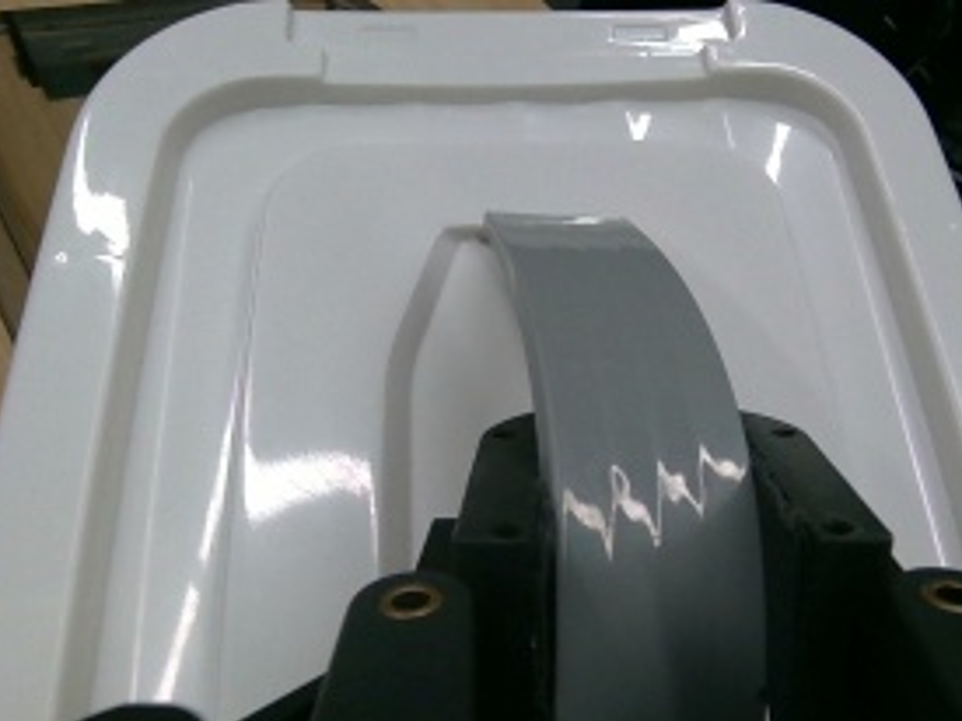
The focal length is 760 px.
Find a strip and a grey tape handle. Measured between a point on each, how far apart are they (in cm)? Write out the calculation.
Strip: pixel (641, 579), depth ≈ 7.8 cm
Grey tape handle: pixel (631, 456), depth ≈ 8.3 cm
Offset in the image plane ≈ 1.2 cm
Depth offset = 8.3 − 7.8 = 0.5 cm
Straight-line distance = √(offset in the image plane² + depth offset²) = √(1.2² + 0.5²) = 1.3 cm
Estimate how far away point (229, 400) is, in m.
0.17
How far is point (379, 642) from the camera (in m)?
0.06
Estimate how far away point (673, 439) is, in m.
0.09
